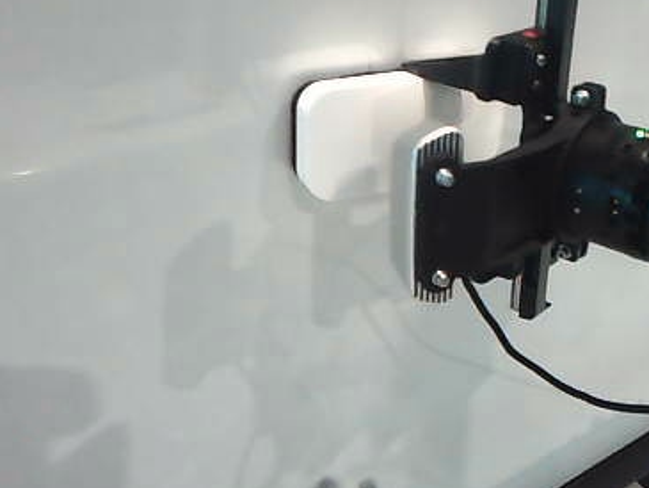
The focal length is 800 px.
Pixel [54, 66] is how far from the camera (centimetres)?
Looks like 33.8 centimetres.

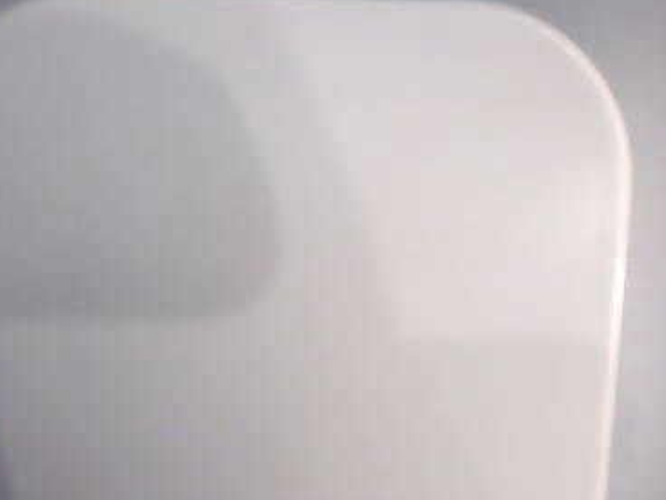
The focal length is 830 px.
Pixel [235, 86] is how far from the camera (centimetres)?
Looks like 7.0 centimetres.

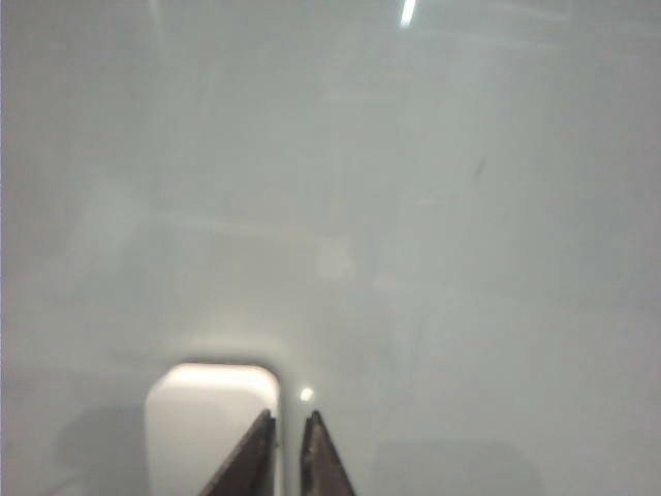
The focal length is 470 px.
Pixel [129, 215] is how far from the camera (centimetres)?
Looks like 20.7 centimetres.

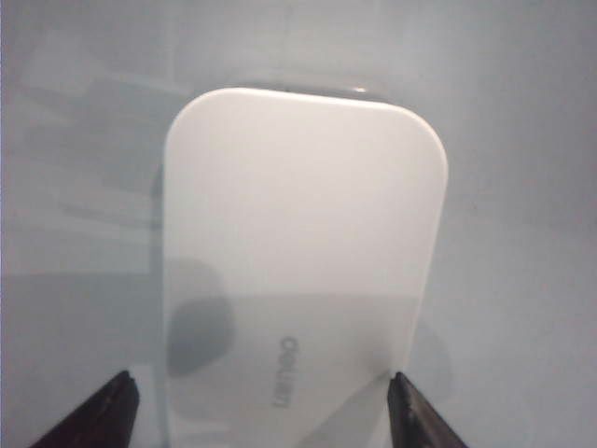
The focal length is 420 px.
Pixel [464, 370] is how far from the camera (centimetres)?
Looks like 12.8 centimetres.

